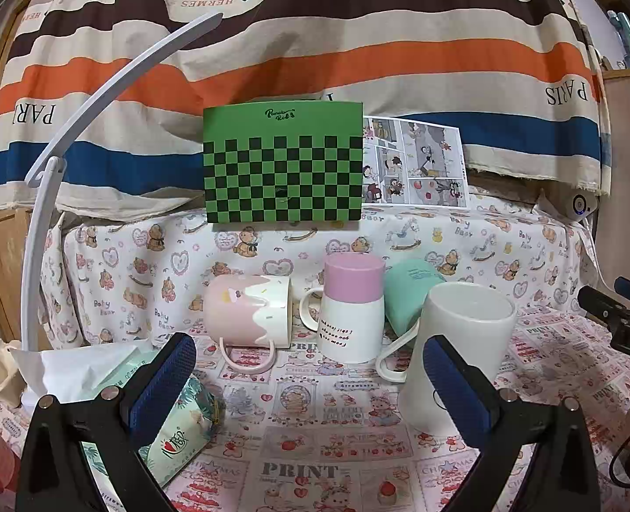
(1) Depth reading at the surface at x=199, y=378? No need to be exact.
Solution: 241 mm.
(2) What distance is the surface at x=235, y=32 from the camera at? No need to be exact.
Solution: 262 mm.
(3) ok so the surface at x=356, y=42 and the surface at x=497, y=349, which one is further away from the camera in this shot
Solution: The surface at x=356, y=42.
(4) What's the depth of the surface at x=538, y=257 in this frame? No need to be exact.
Solution: 338 mm.
(5) Now find how far the surface at x=538, y=257 is from the surface at x=452, y=259. No need to be exact.
Solution: 188 mm.
(6) Taking depth into account, what's the distance between the surface at x=497, y=349 and the surface at x=235, y=32? No need to be exact.
Solution: 451 mm.
(7) If you measured straight from the surface at x=199, y=378 to the surface at x=305, y=246 with a ruler, what would you get? No need to be exact.
Solution: 190 mm.
(8) the surface at x=305, y=246 further than 200 mm from cam
Write 1 for yes and 0 for no.
Solution: 1
